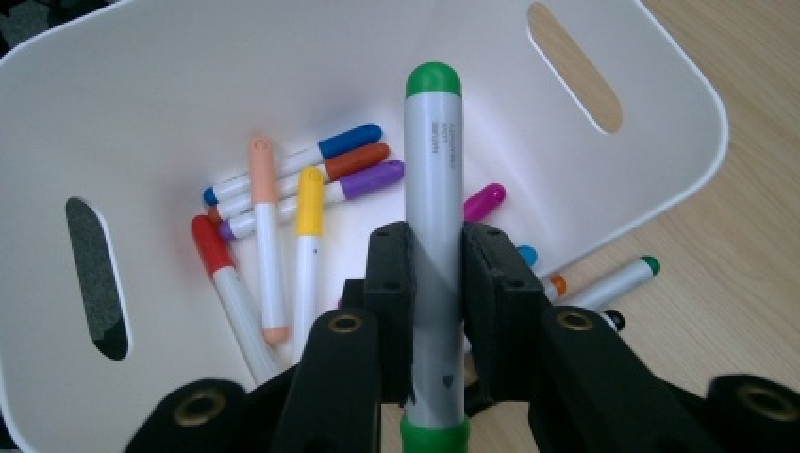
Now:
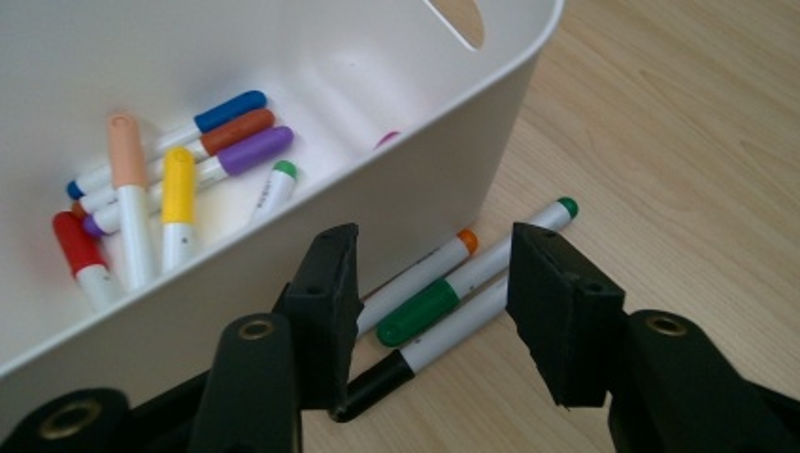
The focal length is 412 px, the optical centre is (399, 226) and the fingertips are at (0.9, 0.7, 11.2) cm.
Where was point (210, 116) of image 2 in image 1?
[332, 143]
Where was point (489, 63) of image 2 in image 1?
[619, 148]
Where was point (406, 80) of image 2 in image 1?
[519, 137]
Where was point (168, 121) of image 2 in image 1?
[294, 143]
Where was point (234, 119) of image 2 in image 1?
[355, 149]
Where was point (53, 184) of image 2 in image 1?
[191, 190]
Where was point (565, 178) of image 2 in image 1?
[647, 236]
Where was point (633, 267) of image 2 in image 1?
[704, 326]
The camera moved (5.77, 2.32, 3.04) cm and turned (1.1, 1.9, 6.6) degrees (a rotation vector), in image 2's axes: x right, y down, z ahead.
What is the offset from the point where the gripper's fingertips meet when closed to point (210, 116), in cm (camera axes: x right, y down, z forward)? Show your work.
Match in image 1: (332, 143)
Lens distortion: small
Without the rotation = (332, 143) rotated by (-1.1, -1.9, -6.6) degrees = (309, 160)
Shift in x = 309 - 210 = 99 px
Pixels from centre = 309 - 399 = -90 px
Depth = (focal length * move right - pixels from centre * move ahead) / shift = (412 * 5.77 - (-90) * 3.04) / 99 = (2377.24 - (-273.6)) / 99 = 2650.84 / 99 = 26.8 cm
Right of the camera = (x - centre x) * depth / focal length = (210 - 399) * 26.8 / 412 = -12.3 cm
Down from the camera = (y - centre y) * depth / focal length = (116 - 226) * 26.8 / 412 = -7.2 cm
Offset = (right, down, depth) - fingertips = (-12.3, -7.2, 26.8) - (0.9, 0.7, 11.2) = (-13.2, -7.9, 15.6) cm
Would the fingertips close on that exact spot? no
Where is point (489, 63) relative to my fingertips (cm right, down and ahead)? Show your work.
Match in image 1: (619, 148)
Lens distortion: small
Without the rotation = (619, 148) rotated by (-1.1, -1.9, -6.6) degrees = (591, 134)
Shift in x = 591 - 489 = 102 px
Pixels from centre = 591 - 399 = 192 px
Depth = (focal length * move right - pixels from centre * move ahead) / shift = (412 * 5.77 - 192 * 3.04) / 102 = (2377.24 - 583.68) / 102 = 1793.56 / 102 = 17.6 cm
Right of the camera = (x - centre x) * depth / focal length = (489 - 399) * 17.6 / 412 = 3.8 cm
Down from the camera = (y - centre y) * depth / focal length = (63 - 226) * 17.6 / 412 = -7.0 cm
Offset = (right, down, depth) - fingertips = (3.8, -7.0, 17.6) - (0.9, 0.7, 11.2) = (2.9, -7.7, 6.4) cm
Would the fingertips close on that exact spot? no
